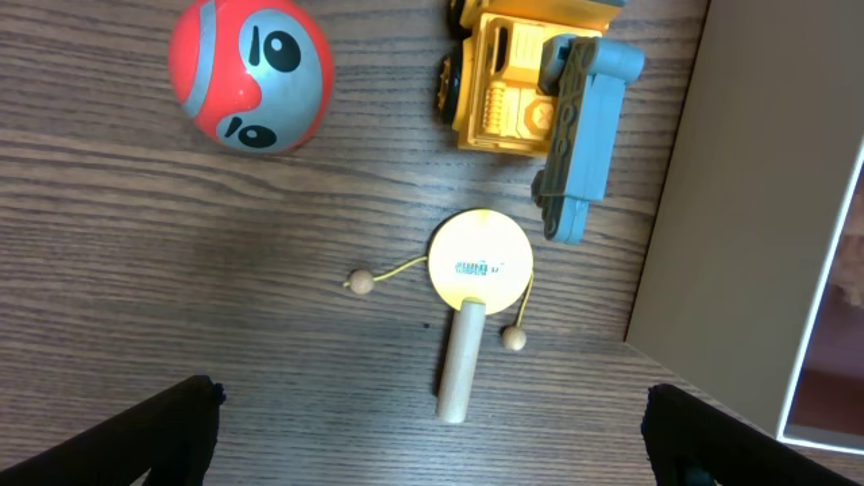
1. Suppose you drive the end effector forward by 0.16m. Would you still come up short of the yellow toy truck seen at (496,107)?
nope
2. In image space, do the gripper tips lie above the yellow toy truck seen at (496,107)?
Nope.
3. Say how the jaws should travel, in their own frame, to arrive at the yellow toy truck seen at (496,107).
In the end effector's own frame, reaching the yellow toy truck seen at (496,107) takes a move of 0.022m right, 0.048m up and 0.088m forward.
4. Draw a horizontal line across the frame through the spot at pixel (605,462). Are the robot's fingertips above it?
Yep.
